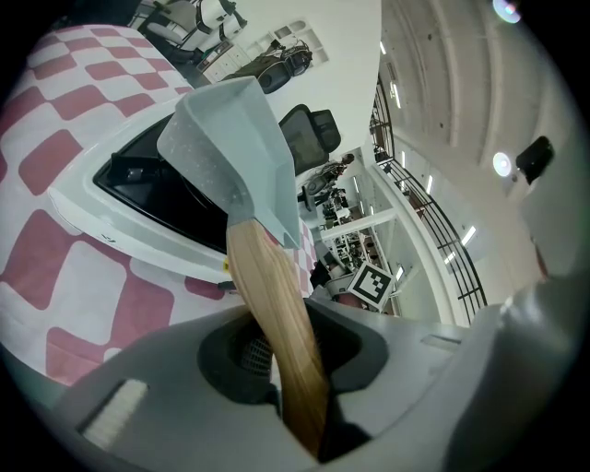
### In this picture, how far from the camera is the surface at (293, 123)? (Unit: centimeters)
86.5 centimeters

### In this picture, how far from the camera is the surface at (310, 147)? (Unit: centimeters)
103.5 centimeters

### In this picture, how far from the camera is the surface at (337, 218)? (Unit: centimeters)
518.5 centimeters

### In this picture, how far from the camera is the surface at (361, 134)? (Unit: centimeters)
272.4 centimeters

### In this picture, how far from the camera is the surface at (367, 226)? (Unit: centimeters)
388.1 centimeters

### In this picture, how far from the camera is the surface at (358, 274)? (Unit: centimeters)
23.0 centimeters

